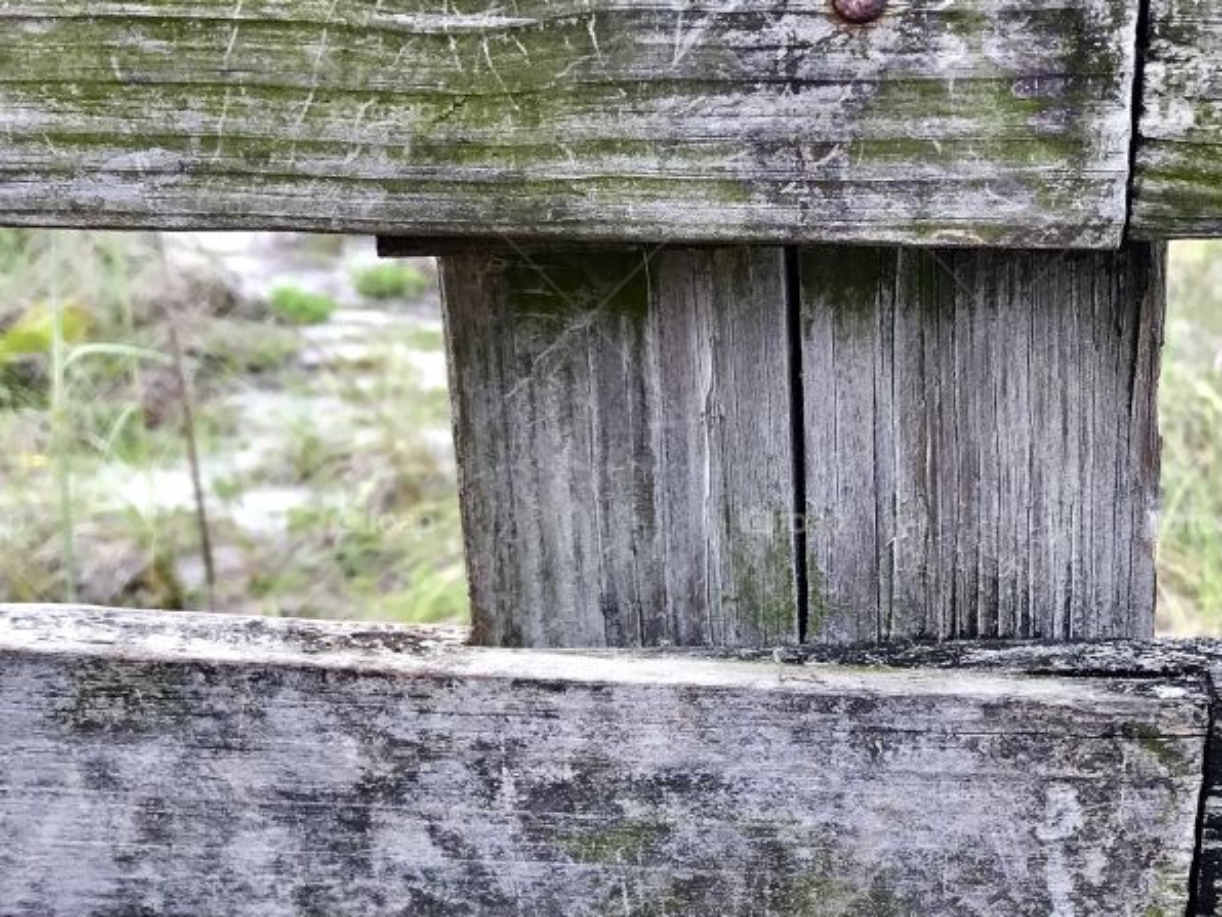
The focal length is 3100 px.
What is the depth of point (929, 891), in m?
0.65
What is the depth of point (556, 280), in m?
0.65
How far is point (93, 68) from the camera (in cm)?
60.4
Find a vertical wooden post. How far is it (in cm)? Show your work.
Pixel: (806, 444)
Edges: (460, 437), (1153, 448)
Span in pixels = √((1153 − 460)² + (448 − 437)²) = 693 px
Actual span ≈ 14.7 cm
Depth = focal length × actual span / span in pixels = 3100 × 14.7 / 693 = 65.8 cm
